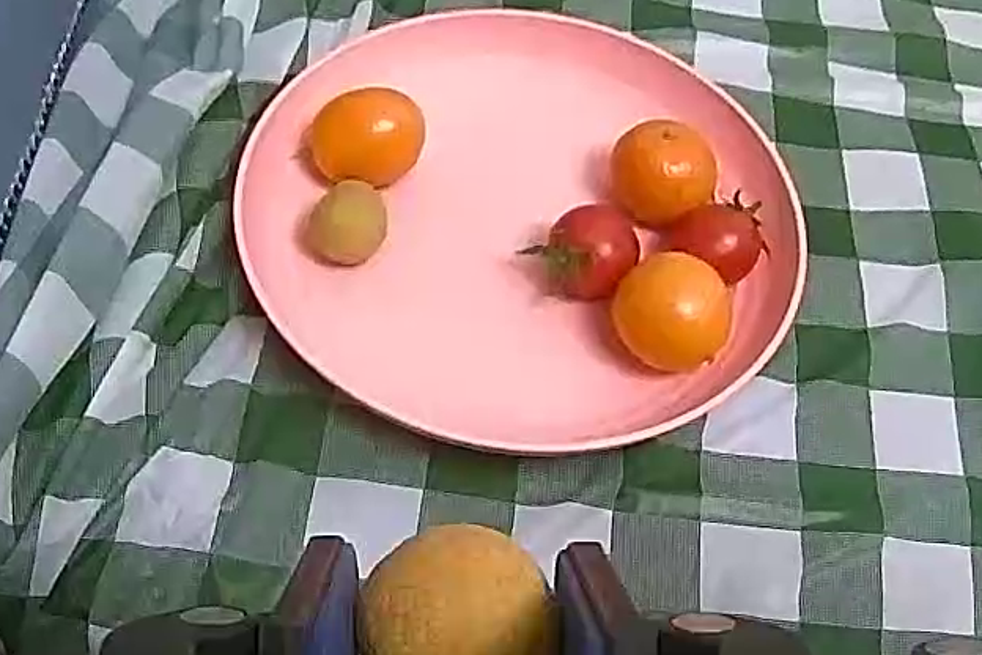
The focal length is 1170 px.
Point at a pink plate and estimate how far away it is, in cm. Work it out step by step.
Location: (444, 329)
Opposite edges: (235, 232), (803, 232)
Apparent size = 803 - 235 = 568 px
Actual size ≈ 19.6 cm
Depth = focal length · actual size / apparent size = 1170 · 19.6 / 568 = 40.4 cm
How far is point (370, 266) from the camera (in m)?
0.402
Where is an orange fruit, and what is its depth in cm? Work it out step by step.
Location: (365, 137)
Opposite edges: (306, 137), (424, 137)
Apparent size = 424 - 306 = 118 px
Actual size ≈ 4.2 cm
Depth = focal length · actual size / apparent size = 1170 · 4.2 / 118 = 41.6 cm
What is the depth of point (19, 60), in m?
0.375
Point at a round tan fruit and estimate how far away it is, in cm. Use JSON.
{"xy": [454, 621], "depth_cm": 12.4}
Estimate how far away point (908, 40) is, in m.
0.505
